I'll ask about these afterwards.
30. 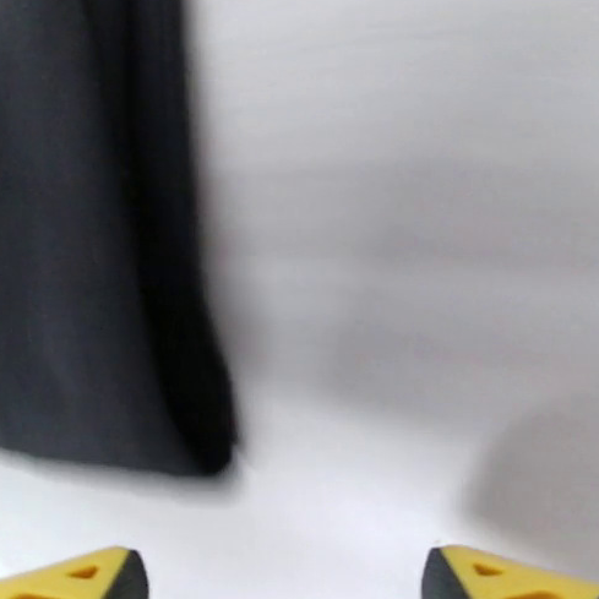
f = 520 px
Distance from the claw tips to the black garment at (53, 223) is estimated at 10 cm.
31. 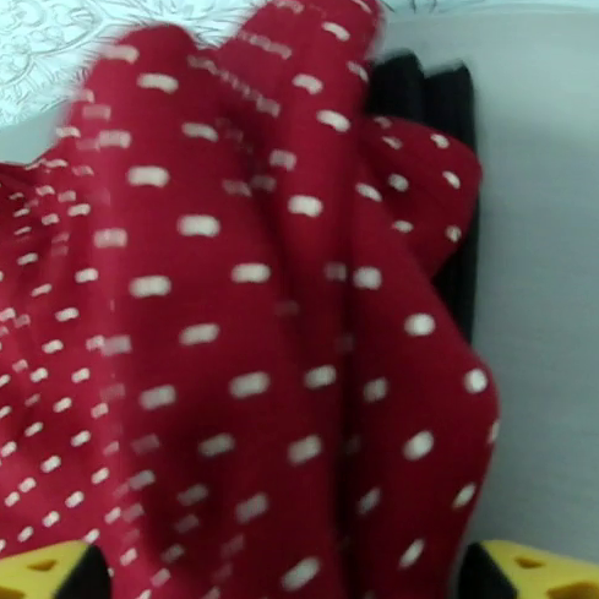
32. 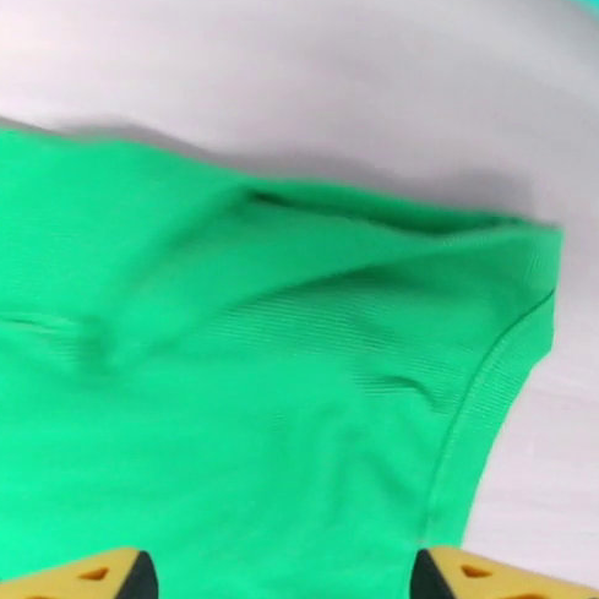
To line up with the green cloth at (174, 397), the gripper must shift left.
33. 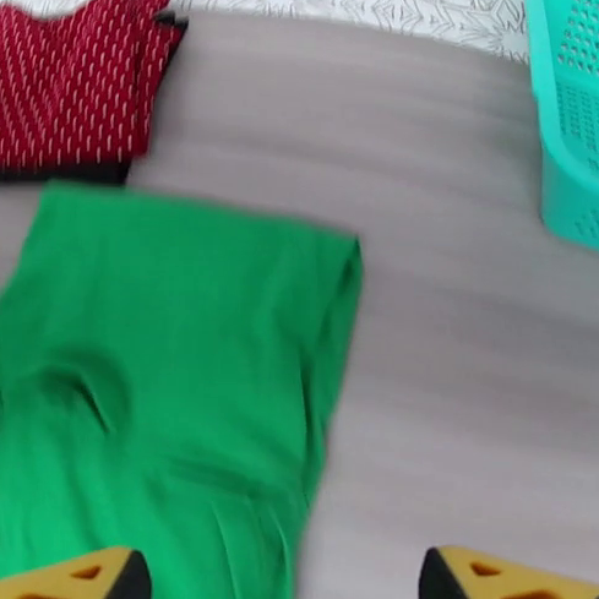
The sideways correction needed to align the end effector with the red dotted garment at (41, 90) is 22 cm left.
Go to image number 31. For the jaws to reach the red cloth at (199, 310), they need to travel 1 cm left, 5 cm up and 1 cm forward.
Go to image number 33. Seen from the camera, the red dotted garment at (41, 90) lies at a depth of 37 cm.
